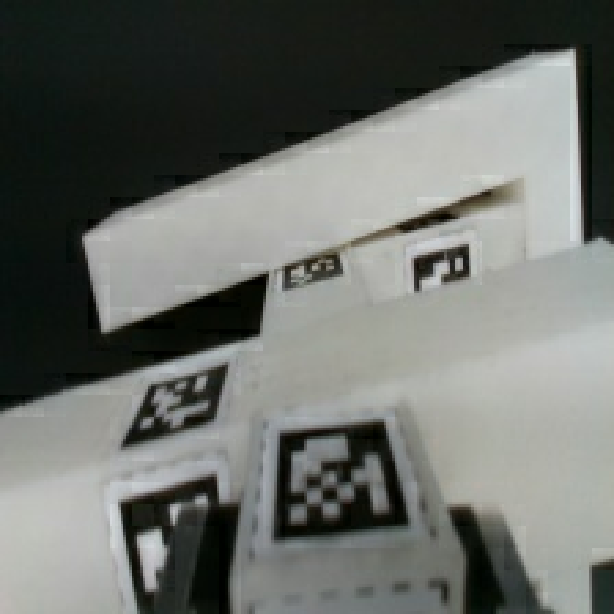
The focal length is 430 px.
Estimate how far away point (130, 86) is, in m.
0.171
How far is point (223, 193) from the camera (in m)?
0.150
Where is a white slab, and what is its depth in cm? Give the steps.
Position in the image: (519, 119)
Endpoints: (88, 233), (577, 148)
Span in the image = √((577 − 88)² + (233 − 148)²) = 496 px
Actual span ≈ 17.1 cm
Depth = focal length × actual span / span in the image = 430 × 17.1 / 496 = 14.8 cm
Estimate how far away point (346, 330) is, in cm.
10.7
